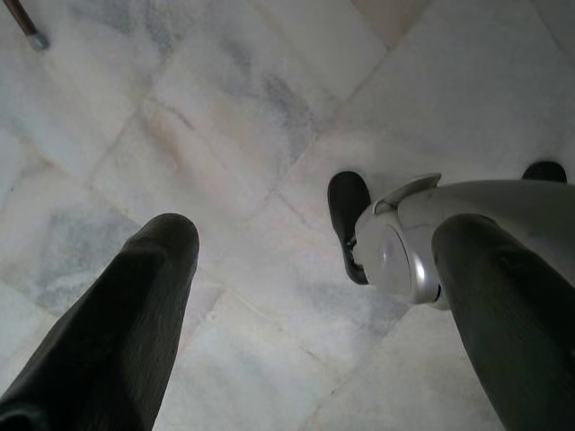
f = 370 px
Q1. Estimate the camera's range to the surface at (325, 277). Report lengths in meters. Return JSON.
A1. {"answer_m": 0.621}

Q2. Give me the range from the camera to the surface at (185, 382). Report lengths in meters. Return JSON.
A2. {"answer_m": 0.657}

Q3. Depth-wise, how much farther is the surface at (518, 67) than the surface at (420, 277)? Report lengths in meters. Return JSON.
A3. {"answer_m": 0.343}

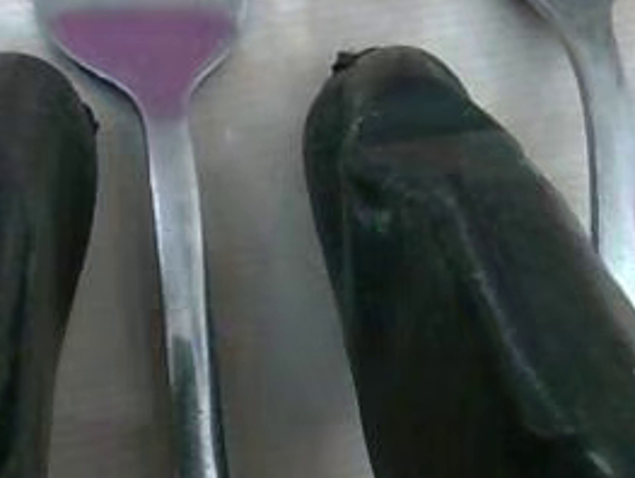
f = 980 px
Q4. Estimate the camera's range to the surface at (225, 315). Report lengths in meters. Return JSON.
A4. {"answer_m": 0.100}

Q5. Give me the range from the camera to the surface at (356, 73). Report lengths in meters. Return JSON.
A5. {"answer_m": 0.092}

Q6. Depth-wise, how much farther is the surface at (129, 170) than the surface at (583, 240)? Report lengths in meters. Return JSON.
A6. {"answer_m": 0.034}

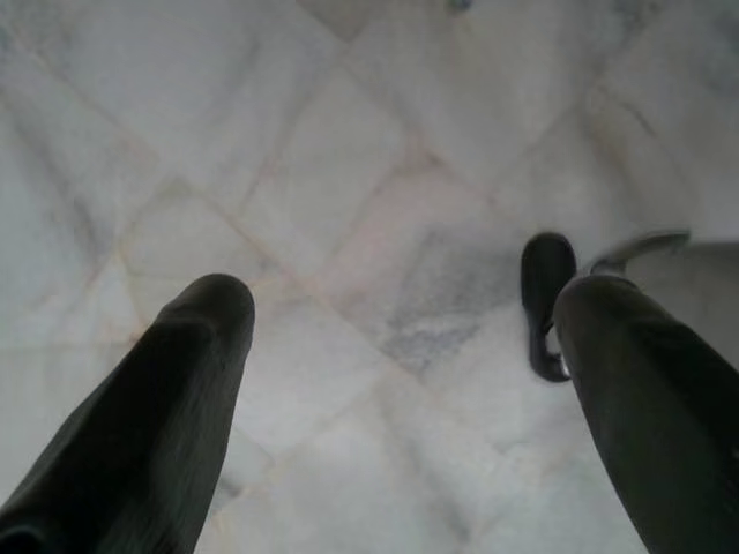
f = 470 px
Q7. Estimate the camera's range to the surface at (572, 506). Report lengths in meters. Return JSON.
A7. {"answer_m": 0.616}

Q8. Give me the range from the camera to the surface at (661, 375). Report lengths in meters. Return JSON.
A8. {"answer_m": 0.067}

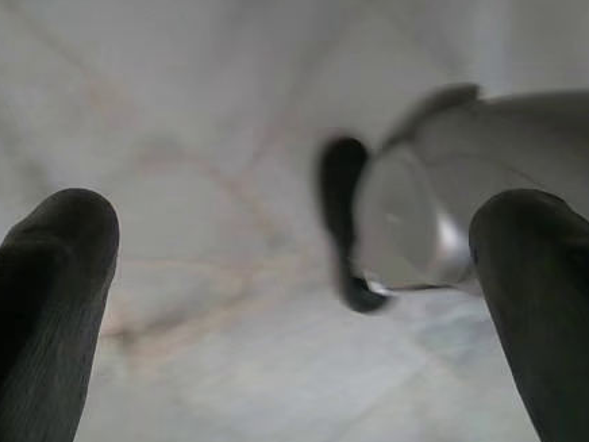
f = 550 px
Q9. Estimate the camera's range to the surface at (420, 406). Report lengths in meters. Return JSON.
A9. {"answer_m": 0.652}

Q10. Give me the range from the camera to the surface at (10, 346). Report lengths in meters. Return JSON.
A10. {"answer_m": 0.060}

